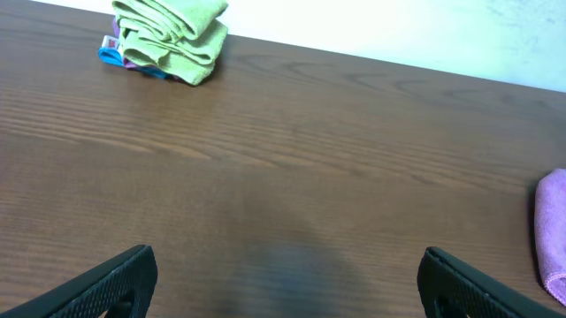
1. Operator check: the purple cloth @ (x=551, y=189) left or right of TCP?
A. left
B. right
B
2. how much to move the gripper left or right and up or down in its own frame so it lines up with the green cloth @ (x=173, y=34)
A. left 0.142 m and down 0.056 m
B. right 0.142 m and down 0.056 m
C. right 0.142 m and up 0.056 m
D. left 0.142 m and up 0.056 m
D
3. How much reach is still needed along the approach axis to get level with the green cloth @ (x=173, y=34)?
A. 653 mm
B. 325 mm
B
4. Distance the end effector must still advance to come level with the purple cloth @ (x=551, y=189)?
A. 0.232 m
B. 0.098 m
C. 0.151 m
A
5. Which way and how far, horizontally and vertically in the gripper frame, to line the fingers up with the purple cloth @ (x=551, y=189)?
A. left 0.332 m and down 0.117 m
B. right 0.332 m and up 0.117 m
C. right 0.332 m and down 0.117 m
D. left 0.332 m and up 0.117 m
C
